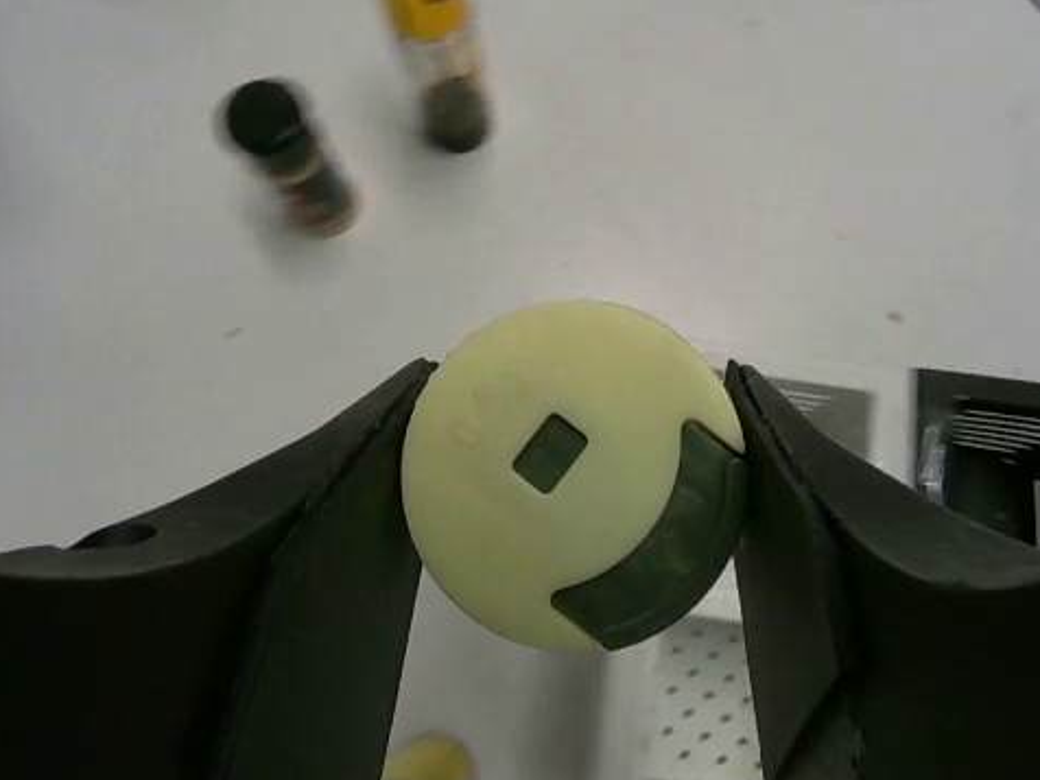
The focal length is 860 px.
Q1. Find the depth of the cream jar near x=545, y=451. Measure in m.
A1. 0.112 m

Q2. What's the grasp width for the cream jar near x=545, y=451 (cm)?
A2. 4.6 cm

